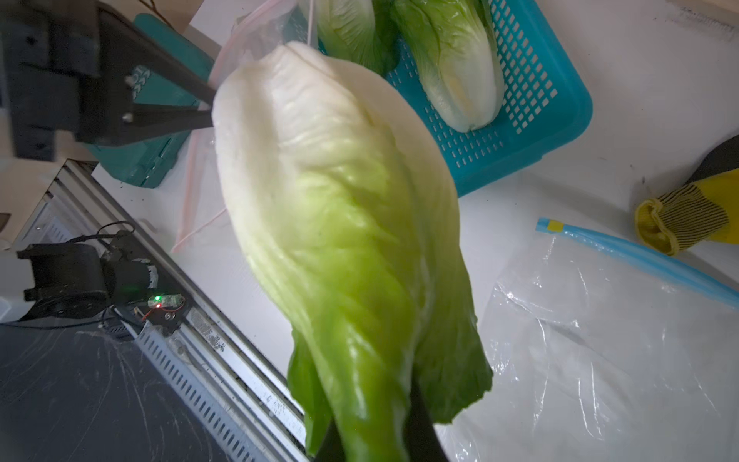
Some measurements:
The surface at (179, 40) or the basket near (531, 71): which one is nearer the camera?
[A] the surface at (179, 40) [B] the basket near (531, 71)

[B]

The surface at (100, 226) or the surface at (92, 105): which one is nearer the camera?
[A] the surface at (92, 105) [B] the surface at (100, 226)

[A]

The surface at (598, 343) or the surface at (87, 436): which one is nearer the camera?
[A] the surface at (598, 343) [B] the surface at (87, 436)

[A]

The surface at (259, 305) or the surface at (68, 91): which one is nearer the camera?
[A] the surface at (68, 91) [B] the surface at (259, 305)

[A]

